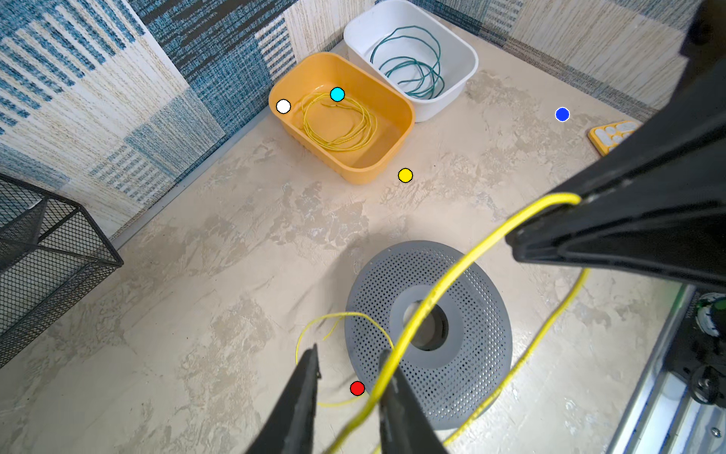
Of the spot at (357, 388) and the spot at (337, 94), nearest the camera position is the spot at (357, 388).
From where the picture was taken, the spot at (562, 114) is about 48.1 centimeters away.
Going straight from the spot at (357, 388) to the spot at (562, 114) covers 58.0 centimeters.
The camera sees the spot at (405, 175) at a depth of 45.6 centimeters.
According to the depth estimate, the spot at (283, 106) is 48.1 centimeters from the camera.
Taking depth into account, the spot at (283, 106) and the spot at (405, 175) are 26.0 centimeters apart.
